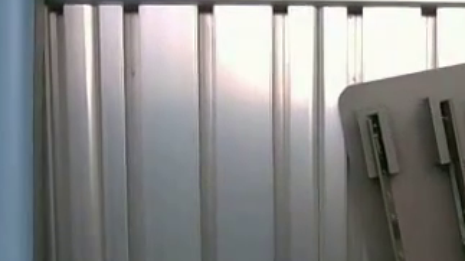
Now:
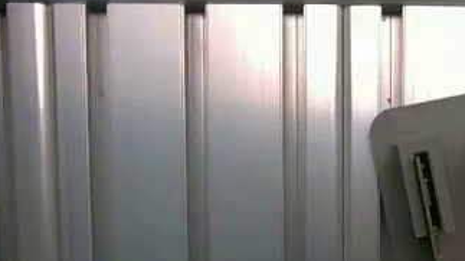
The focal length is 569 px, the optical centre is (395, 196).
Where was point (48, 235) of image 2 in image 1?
[93, 182]
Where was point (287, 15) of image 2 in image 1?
[275, 14]
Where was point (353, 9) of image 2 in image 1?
[326, 9]
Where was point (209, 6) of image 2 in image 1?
[216, 7]
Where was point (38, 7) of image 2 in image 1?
[87, 8]
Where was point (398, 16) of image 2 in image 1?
[359, 15]
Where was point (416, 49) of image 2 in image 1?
[374, 40]
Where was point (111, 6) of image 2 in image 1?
[142, 7]
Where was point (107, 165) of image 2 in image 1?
[138, 128]
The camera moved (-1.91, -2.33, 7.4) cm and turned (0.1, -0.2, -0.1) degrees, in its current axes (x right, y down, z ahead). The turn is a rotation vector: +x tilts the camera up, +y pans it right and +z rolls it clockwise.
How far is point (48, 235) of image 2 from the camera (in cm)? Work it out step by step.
Match in image 1: (93, 182)
Lens distortion: too large to triangulate
Depth by eye ≈ 23.2 cm
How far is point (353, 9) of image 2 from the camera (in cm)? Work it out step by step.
Match in image 1: (326, 9)
Lens distortion: small
Corrected for the turn = (326, 9) rotated by (-0.1, 0.2, 0.1) degrees = (328, 10)
Parallax in x = 328 - 353 = -25 px
Pixels from centre = 328 - 395 = -67 px
Depth = (focal length * move right - pixels from centre * move ahead) / parallax = (569 * (-1.91) - (-67) * 7.4) / (-25) = (-1086.79 - (-495.8)) / (-25) = -590.99 / (-25) = 23.6 cm
